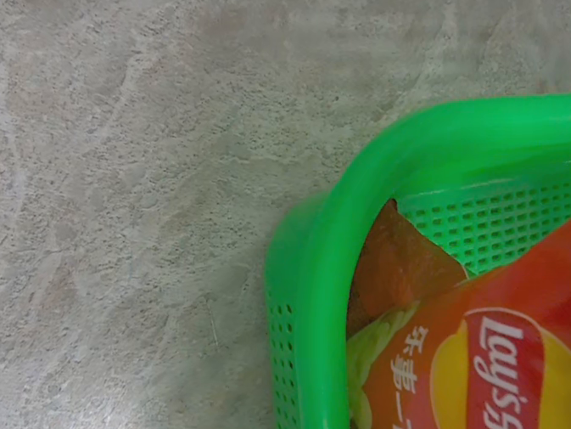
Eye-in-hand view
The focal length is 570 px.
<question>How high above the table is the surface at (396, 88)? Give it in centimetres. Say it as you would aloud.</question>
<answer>zero centimetres</answer>
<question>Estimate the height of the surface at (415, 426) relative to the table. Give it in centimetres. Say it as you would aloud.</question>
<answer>twelve centimetres</answer>
